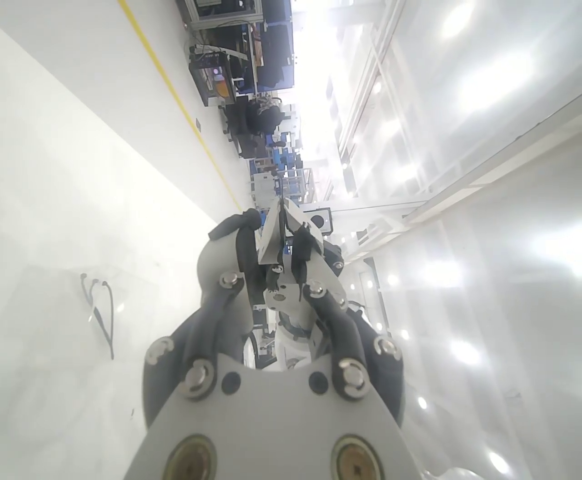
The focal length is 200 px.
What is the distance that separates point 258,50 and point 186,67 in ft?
3.56

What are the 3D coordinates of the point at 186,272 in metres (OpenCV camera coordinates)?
(-0.210, 0.077, 0.457)

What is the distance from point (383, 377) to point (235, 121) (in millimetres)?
4114

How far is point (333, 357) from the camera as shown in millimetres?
67

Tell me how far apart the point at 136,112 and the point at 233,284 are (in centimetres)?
178.4

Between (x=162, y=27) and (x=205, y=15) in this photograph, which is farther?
(x=205, y=15)

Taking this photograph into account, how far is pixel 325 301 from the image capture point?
92mm

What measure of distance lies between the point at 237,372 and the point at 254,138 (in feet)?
14.74

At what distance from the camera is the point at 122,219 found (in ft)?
0.96

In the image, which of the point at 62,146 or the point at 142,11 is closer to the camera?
the point at 62,146

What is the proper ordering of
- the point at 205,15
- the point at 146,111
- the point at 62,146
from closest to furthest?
the point at 62,146 < the point at 146,111 < the point at 205,15

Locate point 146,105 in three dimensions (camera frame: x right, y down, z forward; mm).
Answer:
(-966, -958, 1466)

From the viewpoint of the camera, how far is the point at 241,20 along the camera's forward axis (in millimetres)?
2312

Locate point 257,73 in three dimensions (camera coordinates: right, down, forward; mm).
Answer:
(-329, -2376, 2924)

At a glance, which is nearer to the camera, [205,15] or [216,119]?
[205,15]

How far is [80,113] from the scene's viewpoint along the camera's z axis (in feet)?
0.80

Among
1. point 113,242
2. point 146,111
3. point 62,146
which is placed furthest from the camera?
point 146,111

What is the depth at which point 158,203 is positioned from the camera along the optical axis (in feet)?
1.25

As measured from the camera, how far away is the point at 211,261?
111mm

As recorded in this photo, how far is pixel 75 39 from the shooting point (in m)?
0.96

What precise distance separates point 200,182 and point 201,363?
2.50 m

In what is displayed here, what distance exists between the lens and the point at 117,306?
0.27 metres

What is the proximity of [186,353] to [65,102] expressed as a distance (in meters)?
0.33
